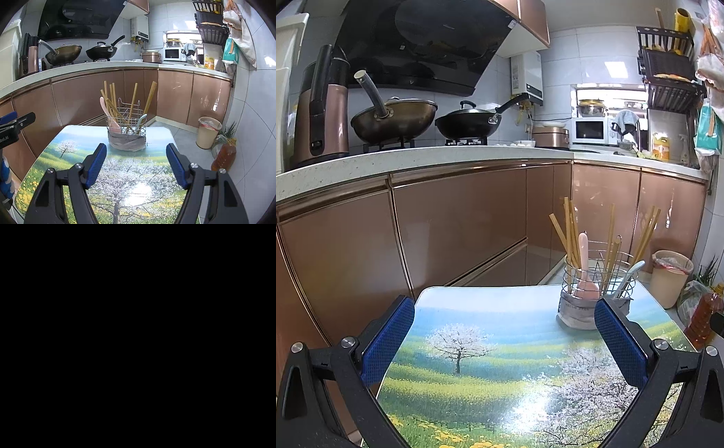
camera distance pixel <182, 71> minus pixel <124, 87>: 17.9 cm
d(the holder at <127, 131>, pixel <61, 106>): 43.5 cm
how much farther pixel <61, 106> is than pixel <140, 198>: 28.0 cm
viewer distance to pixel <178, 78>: 110.6 cm
